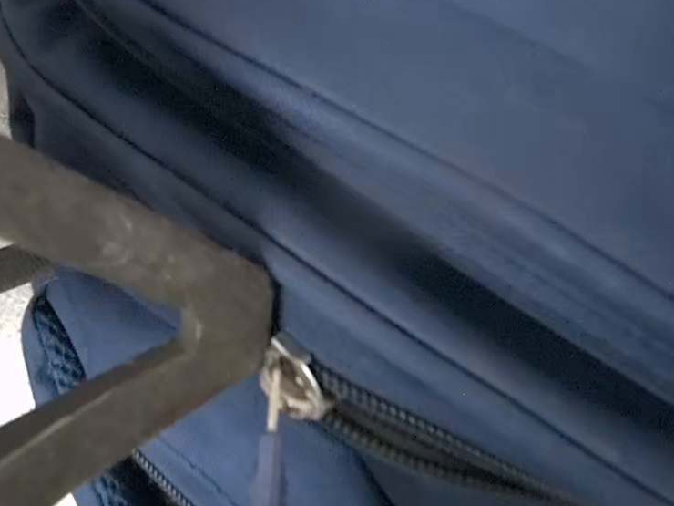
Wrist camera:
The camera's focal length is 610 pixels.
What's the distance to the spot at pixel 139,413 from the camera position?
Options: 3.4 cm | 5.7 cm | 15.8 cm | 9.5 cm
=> 9.5 cm
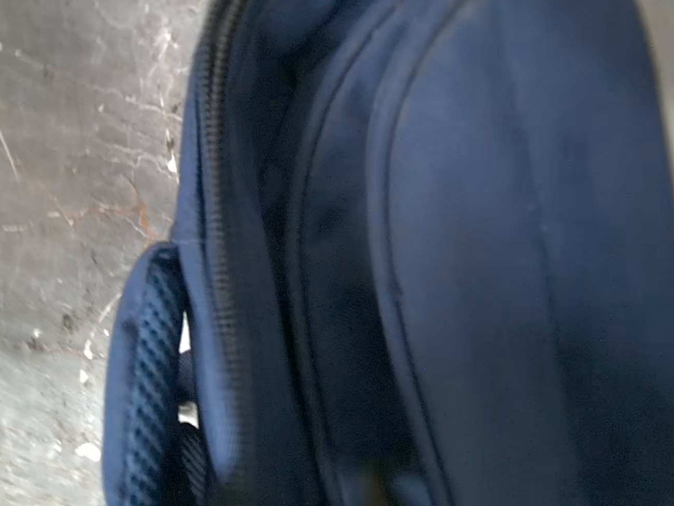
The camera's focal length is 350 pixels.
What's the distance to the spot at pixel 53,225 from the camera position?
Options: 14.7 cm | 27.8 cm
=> 14.7 cm
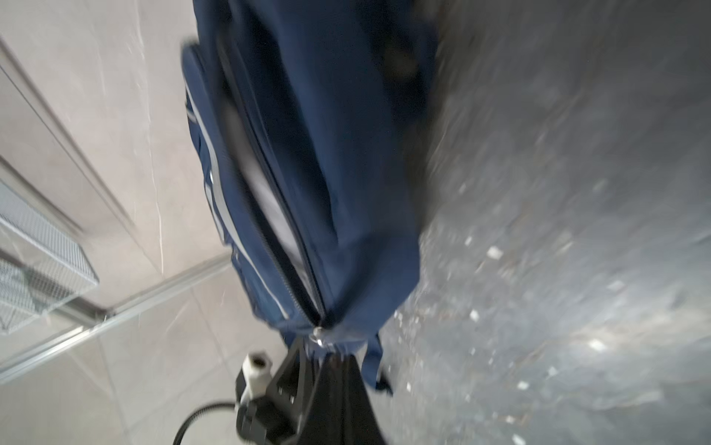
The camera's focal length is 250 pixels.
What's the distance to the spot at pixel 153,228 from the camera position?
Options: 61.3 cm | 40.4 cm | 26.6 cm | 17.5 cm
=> 61.3 cm
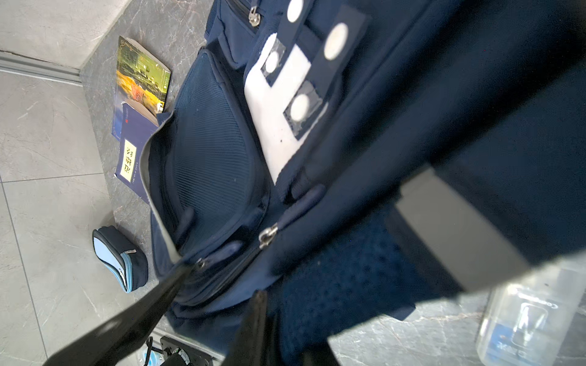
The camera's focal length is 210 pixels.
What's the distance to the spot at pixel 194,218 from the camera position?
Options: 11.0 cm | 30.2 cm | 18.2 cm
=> 18.2 cm
